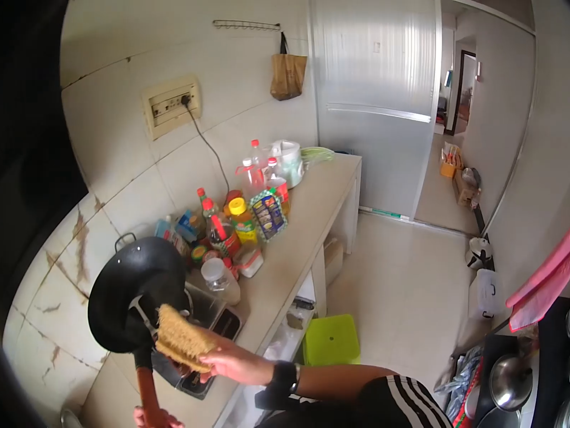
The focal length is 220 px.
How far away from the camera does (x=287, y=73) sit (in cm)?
108.3

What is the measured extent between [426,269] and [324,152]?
3.748 feet

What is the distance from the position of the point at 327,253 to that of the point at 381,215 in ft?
2.751

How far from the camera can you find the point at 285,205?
90.5 centimetres

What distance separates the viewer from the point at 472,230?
1.472 meters

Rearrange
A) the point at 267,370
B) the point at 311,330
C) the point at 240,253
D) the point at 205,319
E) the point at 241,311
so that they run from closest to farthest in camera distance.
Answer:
the point at 267,370
the point at 205,319
the point at 241,311
the point at 240,253
the point at 311,330

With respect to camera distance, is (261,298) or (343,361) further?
(343,361)

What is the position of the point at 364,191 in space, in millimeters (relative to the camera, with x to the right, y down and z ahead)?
(729, -215, 1936)

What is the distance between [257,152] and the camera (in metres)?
0.860

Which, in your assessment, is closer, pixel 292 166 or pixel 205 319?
pixel 205 319

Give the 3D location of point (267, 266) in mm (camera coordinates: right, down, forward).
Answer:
(-64, 181, 752)

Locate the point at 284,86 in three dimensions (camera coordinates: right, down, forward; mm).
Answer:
(-26, -709, 1080)

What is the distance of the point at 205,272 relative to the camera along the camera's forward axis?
565mm

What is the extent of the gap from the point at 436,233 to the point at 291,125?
1.511 meters

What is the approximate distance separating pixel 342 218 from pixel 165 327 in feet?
4.210

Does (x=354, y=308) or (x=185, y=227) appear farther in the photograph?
(x=354, y=308)

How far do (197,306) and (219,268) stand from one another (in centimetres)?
13.5

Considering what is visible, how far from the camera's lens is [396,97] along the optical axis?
122.7 centimetres

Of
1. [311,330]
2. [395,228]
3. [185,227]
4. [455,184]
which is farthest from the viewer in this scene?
[455,184]

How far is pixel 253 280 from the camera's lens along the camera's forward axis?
2.310ft

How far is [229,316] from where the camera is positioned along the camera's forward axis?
536mm

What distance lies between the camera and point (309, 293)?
98.3 centimetres

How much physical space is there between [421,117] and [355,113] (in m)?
0.501
